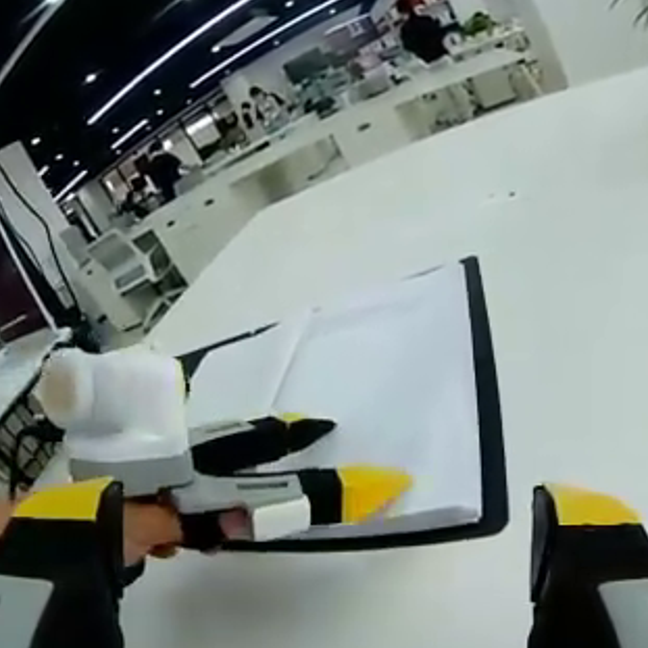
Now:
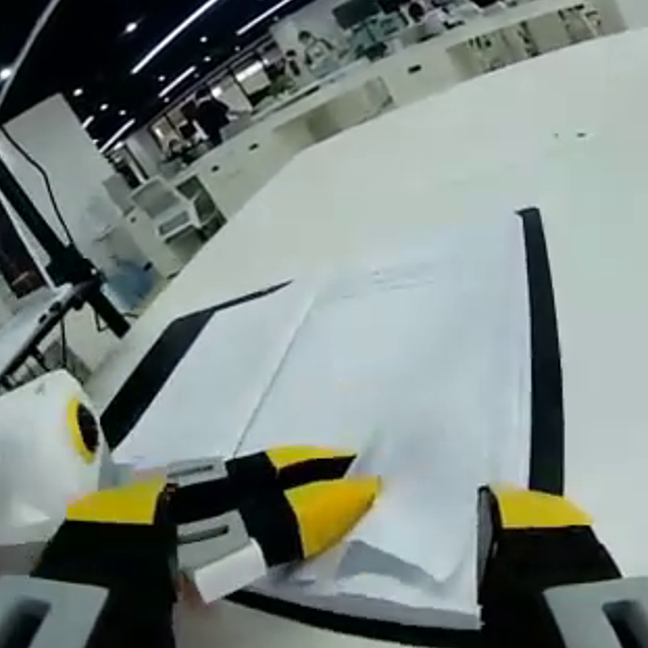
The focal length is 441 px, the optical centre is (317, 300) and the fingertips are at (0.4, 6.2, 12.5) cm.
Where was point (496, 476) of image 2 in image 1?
[455, 479]
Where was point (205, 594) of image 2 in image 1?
[257, 533]
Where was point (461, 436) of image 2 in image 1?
[427, 447]
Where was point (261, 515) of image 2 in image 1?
[314, 482]
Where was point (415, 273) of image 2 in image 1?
[382, 314]
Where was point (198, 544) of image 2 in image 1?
[260, 490]
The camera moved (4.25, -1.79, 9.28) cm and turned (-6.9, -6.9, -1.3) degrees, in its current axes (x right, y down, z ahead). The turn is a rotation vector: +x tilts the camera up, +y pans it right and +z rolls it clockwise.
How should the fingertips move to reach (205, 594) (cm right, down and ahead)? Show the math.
In image 1: (257, 533)
Lens distortion: too large to triangulate
Estimated depth ≈ 13.8 cm
Right of the camera ≈ -4.3 cm
Down from the camera ≈ 11.4 cm
From the fingertips = (right, down, depth) − fingertips = (-4.3, 11.4, 13.8) − (0.4, 6.2, 12.5) = (-4.7, 5.2, 1.3) cm
Between the fingers? no
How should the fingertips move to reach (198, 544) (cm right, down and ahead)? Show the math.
In image 1: (260, 490)
Lens distortion: too large to triangulate
Estimated depth ≈ 15.3 cm
Right of the camera ≈ -4.8 cm
Down from the camera ≈ 9.8 cm
From the fingertips = (right, down, depth) − fingertips = (-4.8, 9.8, 15.3) − (0.4, 6.2, 12.5) = (-5.2, 3.6, 2.8) cm
Between the fingers? no
